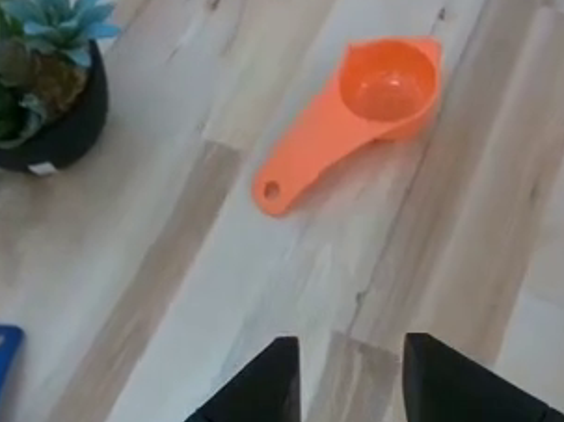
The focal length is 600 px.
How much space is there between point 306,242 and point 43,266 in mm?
157

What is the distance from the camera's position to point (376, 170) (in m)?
0.368

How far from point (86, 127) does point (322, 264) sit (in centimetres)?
16.1

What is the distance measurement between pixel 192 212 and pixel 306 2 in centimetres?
17.9

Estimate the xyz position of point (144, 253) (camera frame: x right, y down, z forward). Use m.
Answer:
(-0.081, 0.026, 0.357)

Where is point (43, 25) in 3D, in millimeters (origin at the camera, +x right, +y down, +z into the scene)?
(-124, -96, 323)

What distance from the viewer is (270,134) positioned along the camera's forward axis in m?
0.388

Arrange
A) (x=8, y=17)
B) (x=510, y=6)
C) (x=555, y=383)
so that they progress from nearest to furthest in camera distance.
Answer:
(x=555, y=383)
(x=8, y=17)
(x=510, y=6)

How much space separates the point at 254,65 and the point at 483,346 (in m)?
0.234

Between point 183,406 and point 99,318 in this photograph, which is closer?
point 183,406

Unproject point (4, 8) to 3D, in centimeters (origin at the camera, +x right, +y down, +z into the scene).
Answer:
(-14.4, -10.4, 32.2)

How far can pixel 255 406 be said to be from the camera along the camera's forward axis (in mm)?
74

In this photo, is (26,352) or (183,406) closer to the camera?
(183,406)

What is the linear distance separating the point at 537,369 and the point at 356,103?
185mm

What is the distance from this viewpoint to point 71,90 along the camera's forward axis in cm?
33.5

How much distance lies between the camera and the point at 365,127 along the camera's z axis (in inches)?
13.78

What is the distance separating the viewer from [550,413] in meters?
0.071

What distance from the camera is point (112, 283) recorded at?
0.350 metres

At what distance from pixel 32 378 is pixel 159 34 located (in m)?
0.248

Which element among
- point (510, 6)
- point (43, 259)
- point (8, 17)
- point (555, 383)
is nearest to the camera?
point (555, 383)

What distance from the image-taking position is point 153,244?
360mm

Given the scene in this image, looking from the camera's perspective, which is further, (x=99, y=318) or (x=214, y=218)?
(x=214, y=218)

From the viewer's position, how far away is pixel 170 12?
0.447m
